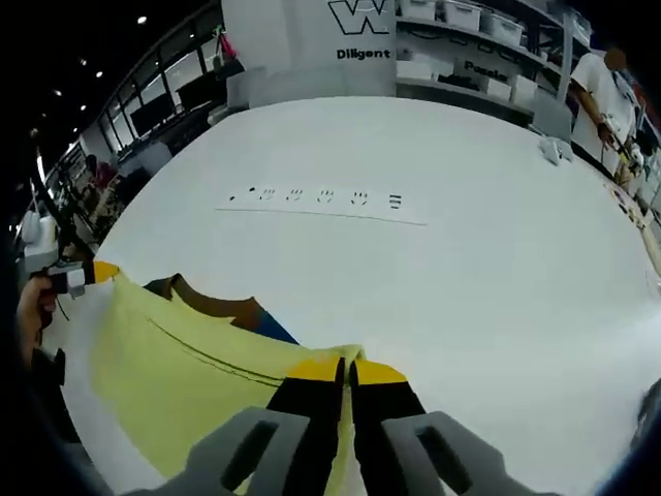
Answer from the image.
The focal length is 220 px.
Which is the more distant of pixel (x=506, y=223) and pixel (x=322, y=123)? Answer in JSON. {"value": "pixel (x=322, y=123)"}
I'd like the distance from the camera to pixel (x=302, y=127). Answer in centimetres. Roughly is fine. Answer in JSON. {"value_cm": 43}
how far away is pixel (x=430, y=254) from the camera in this shot
Answer in centimetres. Roughly is fine. Answer in JSON. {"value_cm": 20}
Is pixel (x=430, y=92) more in the foreground than pixel (x=269, y=91)? Answer in JSON. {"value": false}
Report the depth value at pixel (x=199, y=342). Answer in centimetres. Roughly is fine. Answer in JSON. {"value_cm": 15}
